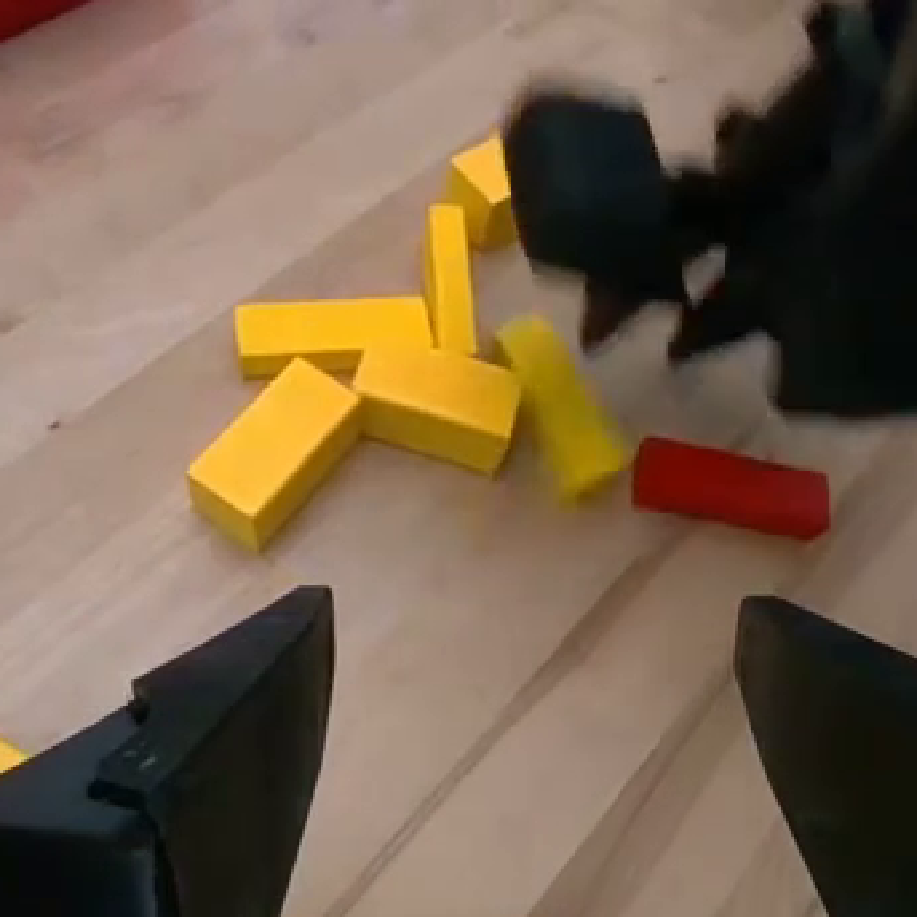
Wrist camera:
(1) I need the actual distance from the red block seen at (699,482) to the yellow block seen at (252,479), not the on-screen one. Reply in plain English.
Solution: My estimate is 0.167m.
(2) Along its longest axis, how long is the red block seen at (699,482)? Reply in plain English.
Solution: I'd say 0.079m.
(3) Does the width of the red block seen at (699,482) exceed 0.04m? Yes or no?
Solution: No.
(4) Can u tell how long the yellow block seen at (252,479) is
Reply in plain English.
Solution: Looks like 0.066m.
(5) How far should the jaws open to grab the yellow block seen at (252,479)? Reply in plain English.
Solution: The yellow block seen at (252,479): about 0.036m.
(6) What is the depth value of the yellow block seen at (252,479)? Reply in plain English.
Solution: Depth: 0.291m.
